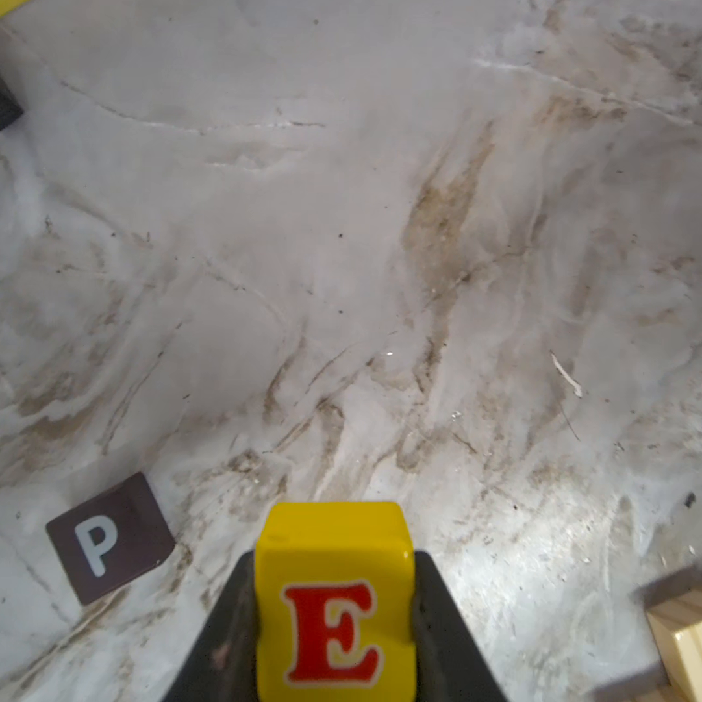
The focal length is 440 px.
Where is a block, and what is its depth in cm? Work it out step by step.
Location: (334, 551)
Endpoints: (258, 603), (411, 601)
Span in the image = sqrt((411 - 258)^2 + (603 - 601)^2) = 153 px
Actual span ≈ 2.7 cm
Depth = focal length * actual span / span in the image = 440 * 2.7 / 153 = 7.8 cm
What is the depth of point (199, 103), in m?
0.167
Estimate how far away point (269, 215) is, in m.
0.166
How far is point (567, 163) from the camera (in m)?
0.168
